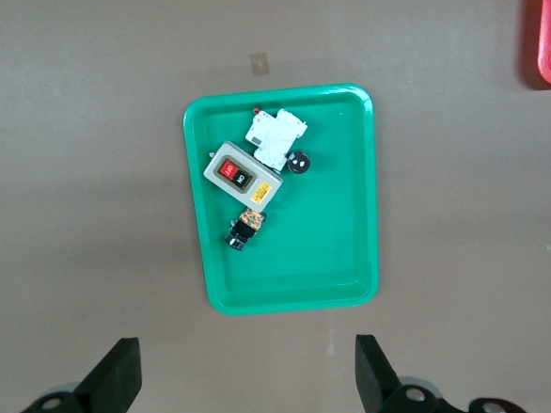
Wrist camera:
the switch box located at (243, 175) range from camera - 49.6 centimetres
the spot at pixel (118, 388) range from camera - 12.8 centimetres
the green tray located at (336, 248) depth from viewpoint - 57.5 centimetres
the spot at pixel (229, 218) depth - 56.1 centimetres
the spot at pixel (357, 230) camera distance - 56.5 centimetres
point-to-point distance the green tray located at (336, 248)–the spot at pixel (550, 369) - 43.6 centimetres
